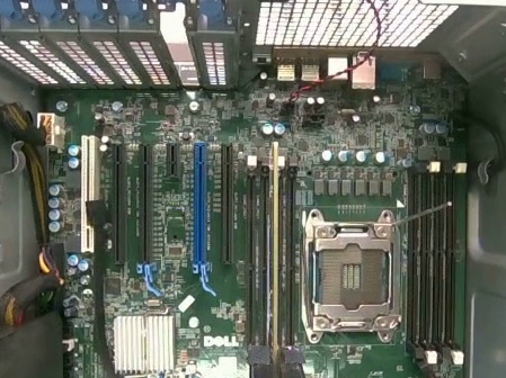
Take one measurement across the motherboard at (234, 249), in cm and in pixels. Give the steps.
Actual size ≈ 30.5 cm
Edges: (67, 262), (465, 232)
Apparent size = √((465 − 67)² + (262 − 232)²) = 399 px
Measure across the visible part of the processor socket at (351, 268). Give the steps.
Actual size ≈ 8.3 cm
Edges: (351, 223), (351, 331)
Apparent size = 331 − 223 = 108 px
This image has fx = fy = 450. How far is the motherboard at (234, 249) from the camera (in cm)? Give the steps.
Depth = focal length × actual size / apparent size = 450 × 30.5 / 399 = 34.4 cm
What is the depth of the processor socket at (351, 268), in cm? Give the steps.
Depth = focal length × actual size / apparent size = 450 × 8.3 / 108 = 34.6 cm
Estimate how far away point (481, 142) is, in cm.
33.0
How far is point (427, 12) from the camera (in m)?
0.25
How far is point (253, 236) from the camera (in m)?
0.34
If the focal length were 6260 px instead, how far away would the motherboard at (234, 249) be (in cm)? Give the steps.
Depth = focal length × actual size / apparent size = 6260 × 30.5 / 399 = 478.5 cm
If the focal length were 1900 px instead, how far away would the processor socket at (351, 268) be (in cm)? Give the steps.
Depth = focal length × actual size / apparent size = 1900 × 8.3 / 108 = 146.0 cm
